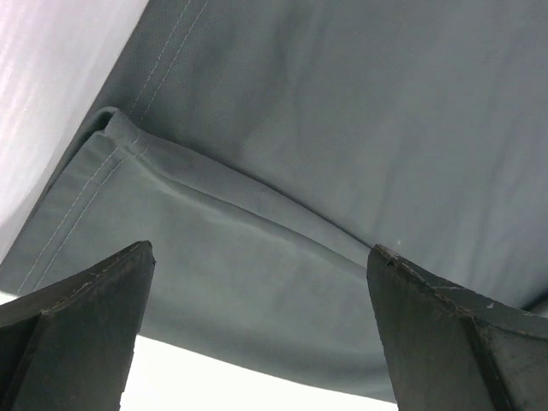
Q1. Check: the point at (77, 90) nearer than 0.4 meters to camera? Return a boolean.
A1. true

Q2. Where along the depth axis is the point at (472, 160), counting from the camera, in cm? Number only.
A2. 26

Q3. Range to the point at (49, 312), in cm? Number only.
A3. 8

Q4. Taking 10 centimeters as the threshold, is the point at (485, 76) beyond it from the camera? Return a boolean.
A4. true

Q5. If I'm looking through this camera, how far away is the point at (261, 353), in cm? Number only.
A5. 28

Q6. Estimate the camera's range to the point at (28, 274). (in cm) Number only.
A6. 19

